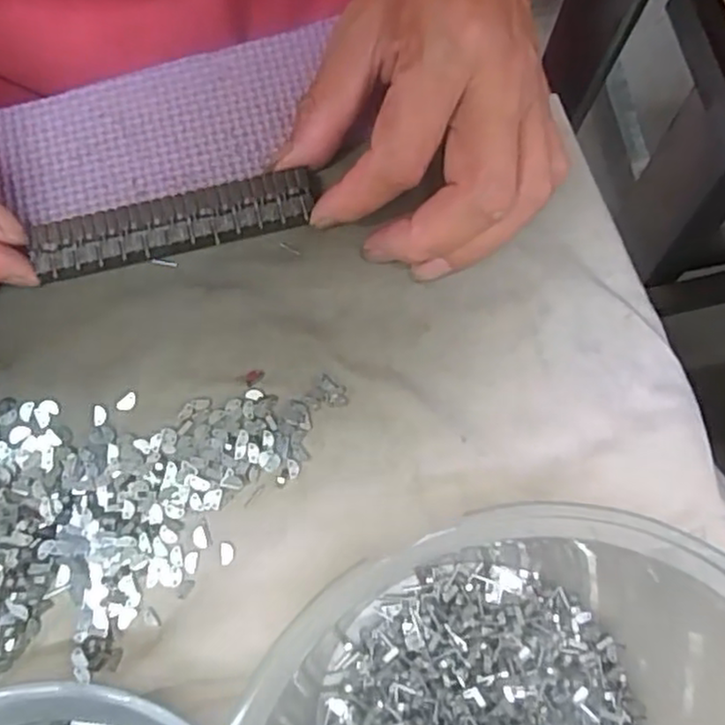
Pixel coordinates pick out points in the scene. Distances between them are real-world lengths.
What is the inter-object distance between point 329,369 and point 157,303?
0.065 metres

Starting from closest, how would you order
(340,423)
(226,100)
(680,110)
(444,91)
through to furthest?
(444,91), (340,423), (226,100), (680,110)

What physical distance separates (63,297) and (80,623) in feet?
0.354

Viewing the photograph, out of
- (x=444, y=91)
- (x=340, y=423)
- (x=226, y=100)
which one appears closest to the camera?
(x=444, y=91)

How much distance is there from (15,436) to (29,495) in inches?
0.79

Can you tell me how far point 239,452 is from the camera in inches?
9.15

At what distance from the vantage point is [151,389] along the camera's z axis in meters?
0.237

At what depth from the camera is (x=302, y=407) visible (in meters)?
0.237

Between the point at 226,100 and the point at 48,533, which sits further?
the point at 226,100

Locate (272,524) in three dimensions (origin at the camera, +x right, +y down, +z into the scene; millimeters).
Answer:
(-29, 53, 228)

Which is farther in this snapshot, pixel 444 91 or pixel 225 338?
pixel 225 338

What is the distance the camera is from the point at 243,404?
0.775ft

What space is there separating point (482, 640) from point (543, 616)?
0.021 m

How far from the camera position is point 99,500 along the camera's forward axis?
8.89 inches

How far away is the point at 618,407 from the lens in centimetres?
23.9

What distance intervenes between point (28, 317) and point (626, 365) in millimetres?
208

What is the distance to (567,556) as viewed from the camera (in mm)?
226

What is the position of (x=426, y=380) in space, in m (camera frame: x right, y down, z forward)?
(0.022, 0.006, 0.238)

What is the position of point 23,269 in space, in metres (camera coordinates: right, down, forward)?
(-0.114, -0.031, 0.236)

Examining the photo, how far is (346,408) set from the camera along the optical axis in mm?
237

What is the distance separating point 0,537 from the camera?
0.219m

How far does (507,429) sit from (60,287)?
161mm

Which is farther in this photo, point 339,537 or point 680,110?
point 680,110
